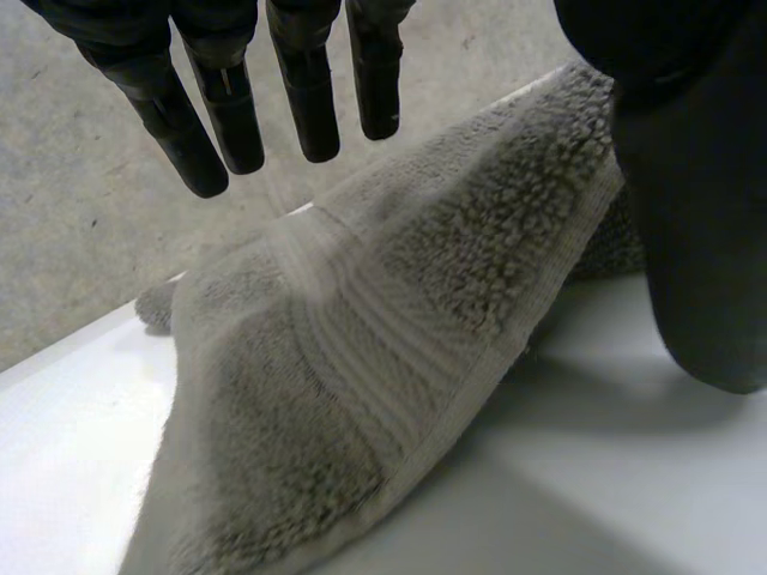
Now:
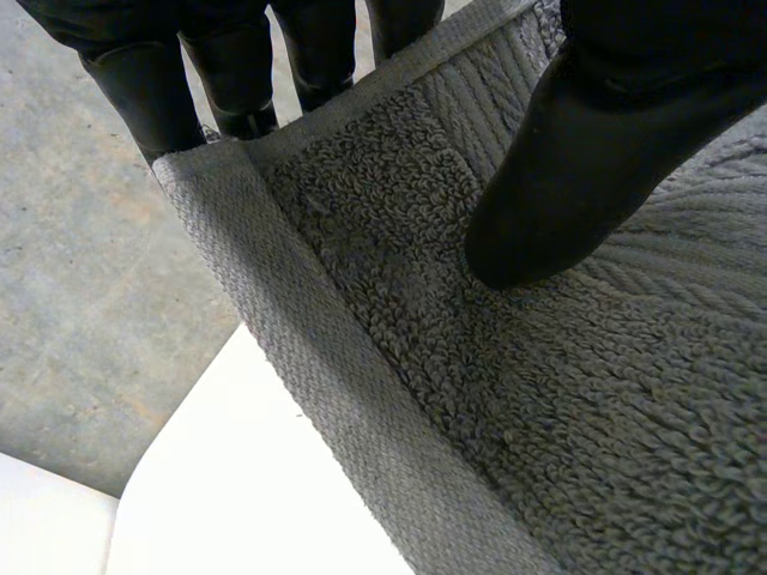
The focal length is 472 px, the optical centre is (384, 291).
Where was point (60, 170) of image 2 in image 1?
out of view
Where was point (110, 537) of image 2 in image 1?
out of view
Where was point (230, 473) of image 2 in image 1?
out of view
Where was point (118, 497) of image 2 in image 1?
out of view
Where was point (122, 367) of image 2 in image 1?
out of view
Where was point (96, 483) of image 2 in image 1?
out of view
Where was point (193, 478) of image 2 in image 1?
out of view
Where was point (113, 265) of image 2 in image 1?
out of view
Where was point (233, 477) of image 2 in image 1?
out of view
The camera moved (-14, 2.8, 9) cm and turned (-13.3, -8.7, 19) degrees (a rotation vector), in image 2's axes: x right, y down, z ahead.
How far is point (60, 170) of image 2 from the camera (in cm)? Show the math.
Same point in image 1: out of view, so can't triangulate
Estimated depth ≈ 42.2 cm
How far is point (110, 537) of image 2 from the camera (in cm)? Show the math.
Same point in image 1: out of view, so can't triangulate
Estimated depth ≈ 42.0 cm
